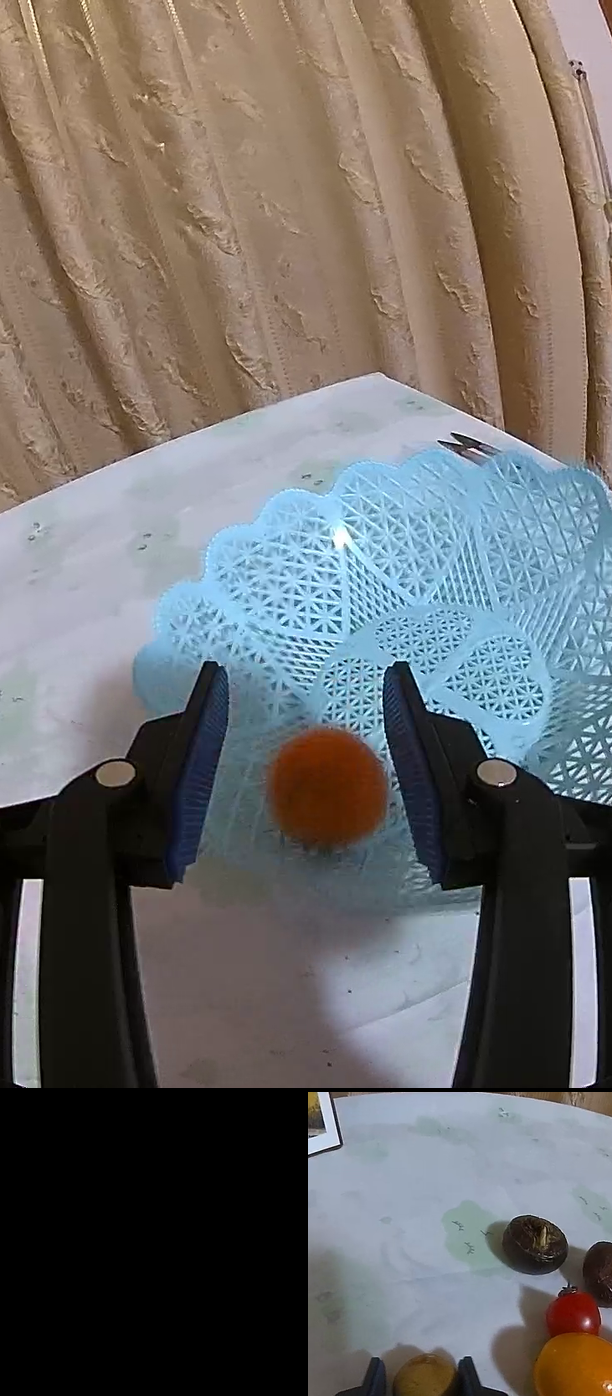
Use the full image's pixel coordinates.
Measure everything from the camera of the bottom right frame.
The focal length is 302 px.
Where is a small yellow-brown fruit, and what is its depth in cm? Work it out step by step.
Pixel: (424, 1394)
Edge pixels: (392, 1389), (457, 1387)
Size in pixels = √((457 - 392)² + (1389 - 1387)²) = 65 px
Real size ≈ 2.5 cm
Depth = focal length × real size / size in pixels = 302 × 2.5 / 65 = 11.6 cm
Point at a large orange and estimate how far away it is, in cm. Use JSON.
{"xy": [582, 1378], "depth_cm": 9.8}
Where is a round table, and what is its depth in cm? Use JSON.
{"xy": [374, 1171], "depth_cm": 24.3}
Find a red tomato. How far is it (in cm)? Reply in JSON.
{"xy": [573, 1313], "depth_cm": 12.7}
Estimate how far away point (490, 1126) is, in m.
0.320
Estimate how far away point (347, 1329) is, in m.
0.145
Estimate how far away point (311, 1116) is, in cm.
24.7
